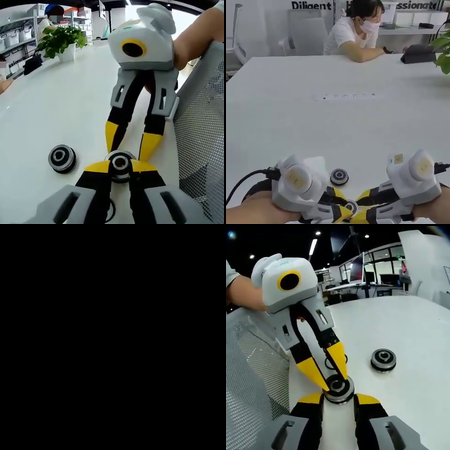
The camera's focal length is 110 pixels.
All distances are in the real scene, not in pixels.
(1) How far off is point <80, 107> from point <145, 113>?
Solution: 14.5 centimetres
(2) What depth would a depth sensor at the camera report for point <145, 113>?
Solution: 21.1 centimetres
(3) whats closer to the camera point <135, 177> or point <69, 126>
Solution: Point <135, 177>
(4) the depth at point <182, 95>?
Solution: 20.5 centimetres
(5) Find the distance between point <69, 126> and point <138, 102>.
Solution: 15.6 centimetres
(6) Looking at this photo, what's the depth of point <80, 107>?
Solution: 24.8 centimetres
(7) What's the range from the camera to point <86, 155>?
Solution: 15.4 centimetres
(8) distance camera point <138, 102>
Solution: 24.0 centimetres
